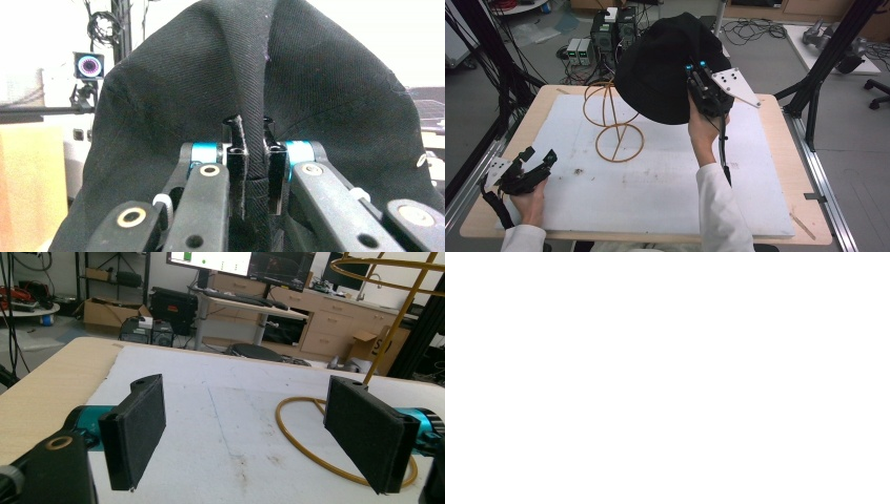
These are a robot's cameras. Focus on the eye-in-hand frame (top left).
Could you figure out which of pixel x=46, y=43 and pixel x=117, y=33 is farther away?
Pixel x=46, y=43.
I'd like the distance from the camera to pixel x=429, y=61. I need it in m. A rough figure will do.
1.4 m.
i need the depth for pixel x=42, y=80
I need it in m. A rough figure will do.
2.2 m.
